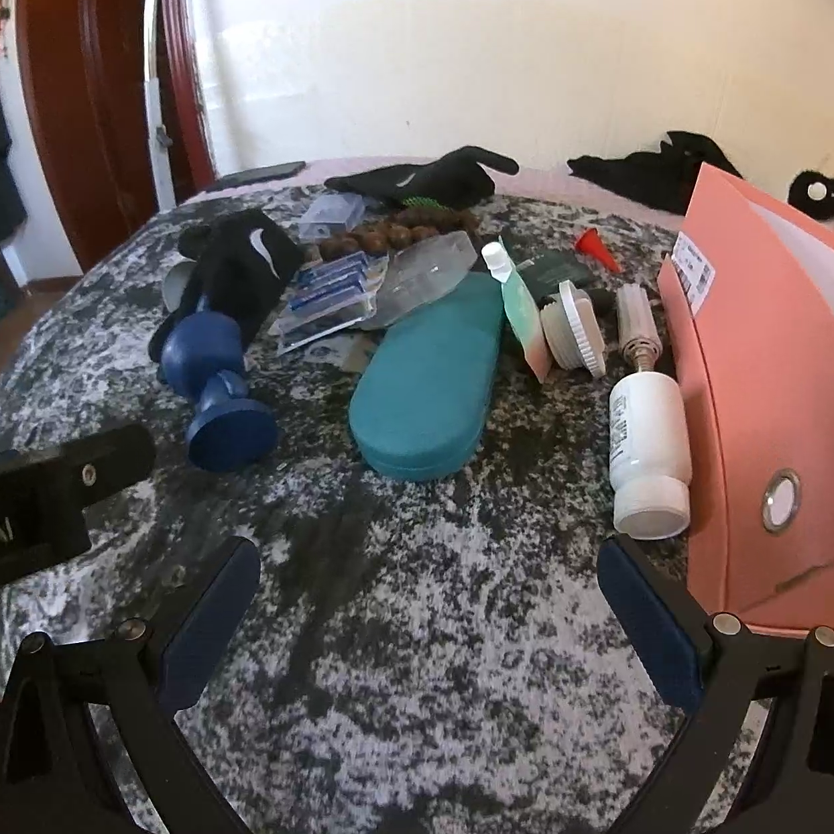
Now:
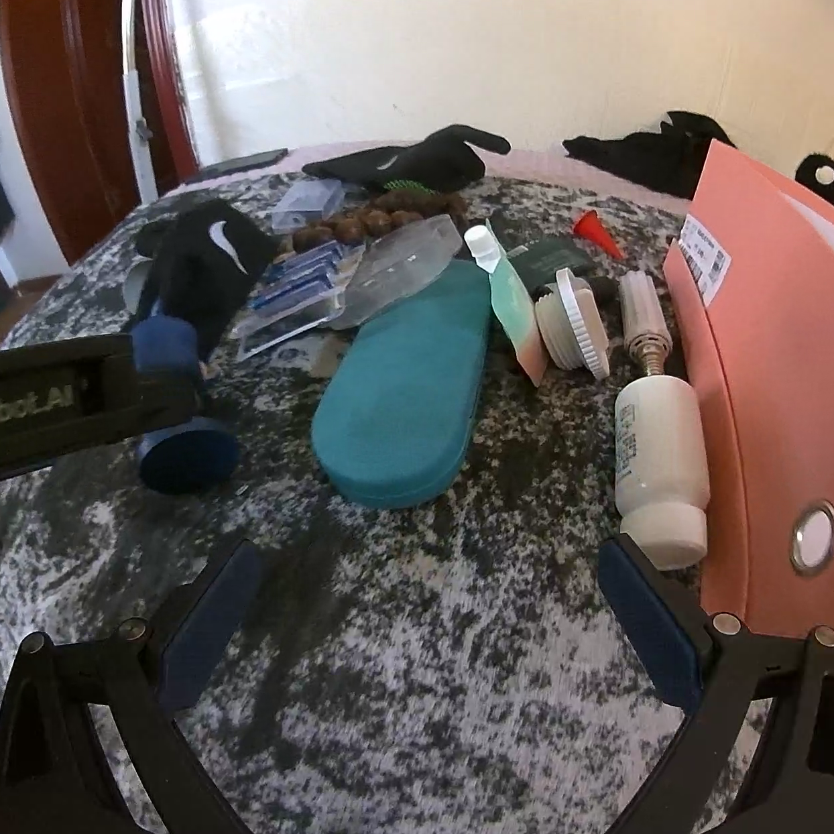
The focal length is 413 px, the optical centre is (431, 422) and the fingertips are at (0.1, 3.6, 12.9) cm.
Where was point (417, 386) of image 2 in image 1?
[439, 378]
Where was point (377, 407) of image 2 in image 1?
[405, 394]
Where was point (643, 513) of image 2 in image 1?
[634, 485]
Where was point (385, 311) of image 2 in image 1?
[410, 315]
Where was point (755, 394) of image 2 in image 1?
[733, 389]
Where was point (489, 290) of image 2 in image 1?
[501, 298]
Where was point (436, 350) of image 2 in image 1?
[455, 348]
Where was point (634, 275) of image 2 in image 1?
[629, 287]
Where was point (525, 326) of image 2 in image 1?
[531, 330]
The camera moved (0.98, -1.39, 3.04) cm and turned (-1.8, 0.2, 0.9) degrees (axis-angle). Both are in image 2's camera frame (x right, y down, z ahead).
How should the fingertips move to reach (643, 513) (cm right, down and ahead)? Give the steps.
Match in image 1: (634, 485)
Lens distortion: too large to triangulate
Estimated depth ≈ 14.6 cm
Right of the camera ≈ 8.5 cm
Down from the camera ≈ 3.6 cm
Offset = (right, down, depth) − fingertips = (8.5, 3.6, 14.6) − (0.1, 3.6, 12.9) = (8.4, 0.0, 1.7) cm
If I closed now, would that point be between the fingertips? no
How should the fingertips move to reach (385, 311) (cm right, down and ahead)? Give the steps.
Match in image 1: (410, 315)
Lens distortion: small
With the camera's turn undone = (410, 315) rotated by (1.8, -0.2, -0.9) degrees = (407, 301)
Disparity in x = 407 − 385 = 22 px
Pixels from centre = 407 − 431 = -24 px
Depth = (focal length × move right − pixels from centre × move ahead) ÷ disparity = (413 × 0.98 − (-24) × 3.04) ÷ 22 = (404.74 − (-72.96)) ÷ 22 = 477.7 ÷ 22 = 21.7 cm
Right of the camera ≈ -2.5 cm
Down from the camera ≈ -6.0 cm
Offset = (right, down, depth) − fingertips = (-2.5, -6.0, 21.7) − (0.1, 3.6, 12.9) = (-2.6, -9.6, 8.8) cm
If I closed now, would that point be between the fingertips? no
